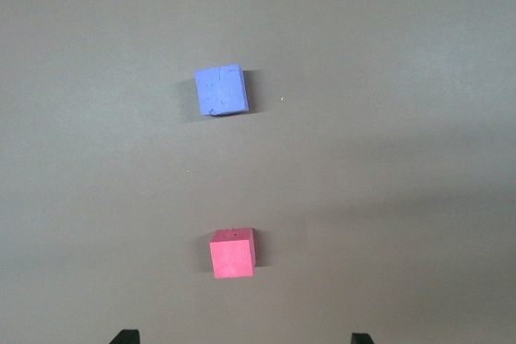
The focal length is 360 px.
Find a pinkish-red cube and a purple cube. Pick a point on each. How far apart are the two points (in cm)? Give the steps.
Pinkish-red cube: at (231, 254), depth ≈ 54.1 cm
Purple cube: at (220, 89), depth ≈ 47.8 cm
Offset in the image plane ≈ 22.6 cm
Depth offset = 54.1 − 47.8 = 6.3 cm
Total distance = √(offset in the image plane² + depth offset²) = √(22.6² + 6.3²) = 23.5 cm
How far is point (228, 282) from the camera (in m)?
0.615
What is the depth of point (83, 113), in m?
0.547
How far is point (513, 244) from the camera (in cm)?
58.0
